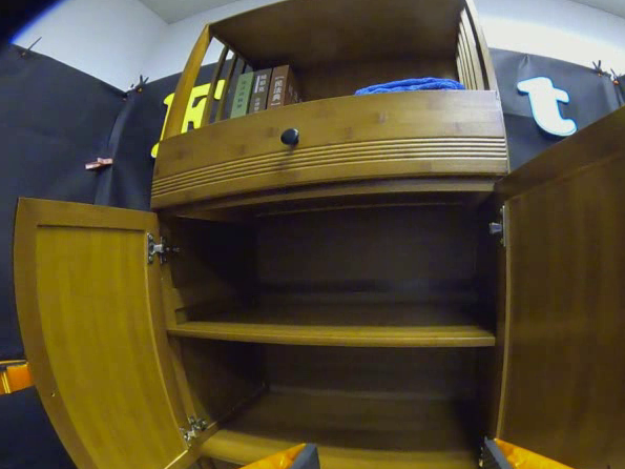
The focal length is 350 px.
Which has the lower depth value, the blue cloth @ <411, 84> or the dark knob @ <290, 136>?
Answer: The dark knob
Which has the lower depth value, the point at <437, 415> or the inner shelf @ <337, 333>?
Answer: The inner shelf @ <337, 333>
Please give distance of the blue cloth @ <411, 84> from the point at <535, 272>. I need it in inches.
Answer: Around 16.6 inches
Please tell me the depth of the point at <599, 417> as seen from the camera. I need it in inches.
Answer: Around 5.1 inches
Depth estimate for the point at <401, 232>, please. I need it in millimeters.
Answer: Around 743 millimeters
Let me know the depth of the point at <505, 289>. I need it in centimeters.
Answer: Around 34.4 centimeters
